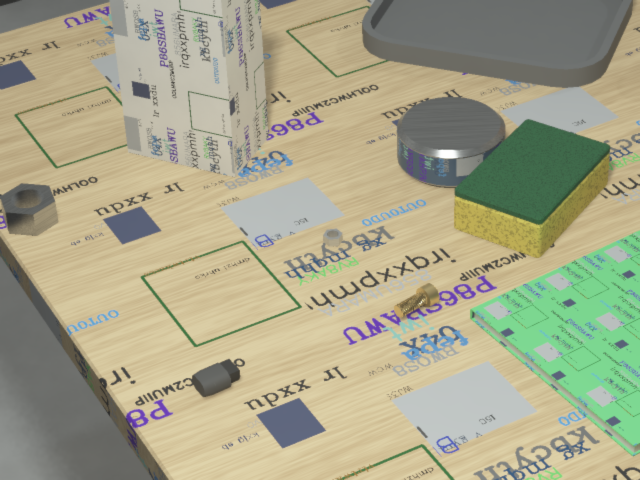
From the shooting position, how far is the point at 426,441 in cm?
114.2

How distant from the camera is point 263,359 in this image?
1.213 meters

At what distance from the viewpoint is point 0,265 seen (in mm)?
2569

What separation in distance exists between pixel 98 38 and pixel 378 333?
482 mm

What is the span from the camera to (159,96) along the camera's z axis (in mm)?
1373

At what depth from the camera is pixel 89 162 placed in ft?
4.640

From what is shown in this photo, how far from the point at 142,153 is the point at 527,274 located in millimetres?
338

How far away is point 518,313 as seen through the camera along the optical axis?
1228mm

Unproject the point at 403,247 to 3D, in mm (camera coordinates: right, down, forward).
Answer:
(62, 6, 1309)

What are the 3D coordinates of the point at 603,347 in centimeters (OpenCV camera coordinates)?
(19.2, 7.3, 119.5)

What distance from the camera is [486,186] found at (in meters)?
1.303

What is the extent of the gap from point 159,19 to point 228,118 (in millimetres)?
93

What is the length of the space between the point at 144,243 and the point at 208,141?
106 mm

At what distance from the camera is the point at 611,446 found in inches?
44.58

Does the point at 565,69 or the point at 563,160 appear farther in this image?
the point at 565,69

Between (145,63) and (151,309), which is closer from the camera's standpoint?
(151,309)
